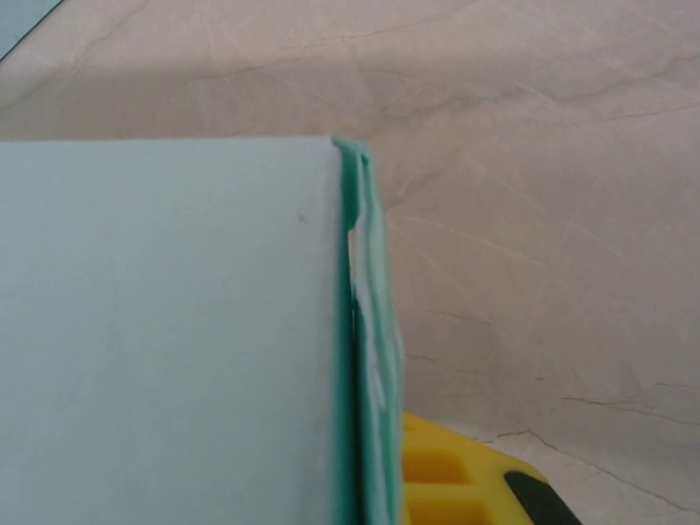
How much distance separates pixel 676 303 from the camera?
0.442 feet

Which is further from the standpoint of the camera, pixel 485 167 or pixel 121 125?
pixel 121 125

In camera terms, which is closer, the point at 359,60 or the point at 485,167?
the point at 485,167

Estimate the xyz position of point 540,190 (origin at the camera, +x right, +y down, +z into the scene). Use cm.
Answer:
(6.9, -2.6, 15.2)

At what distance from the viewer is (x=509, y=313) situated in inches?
5.81

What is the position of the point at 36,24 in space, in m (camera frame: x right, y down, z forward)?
(-0.172, -0.134, 0.238)

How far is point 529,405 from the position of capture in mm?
141

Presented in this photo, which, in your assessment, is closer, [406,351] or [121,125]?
[406,351]

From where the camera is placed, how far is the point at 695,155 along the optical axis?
14.1cm

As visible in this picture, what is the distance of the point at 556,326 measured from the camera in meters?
0.143

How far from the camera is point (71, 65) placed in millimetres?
226

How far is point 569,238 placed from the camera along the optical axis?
14.6 centimetres

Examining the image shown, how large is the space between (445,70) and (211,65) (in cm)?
10.9

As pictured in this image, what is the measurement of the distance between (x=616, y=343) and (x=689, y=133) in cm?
7.5

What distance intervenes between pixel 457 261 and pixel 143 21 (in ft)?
0.654

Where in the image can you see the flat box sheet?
[164, 328]

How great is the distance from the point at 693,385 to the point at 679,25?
122 millimetres

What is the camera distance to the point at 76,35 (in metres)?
0.229
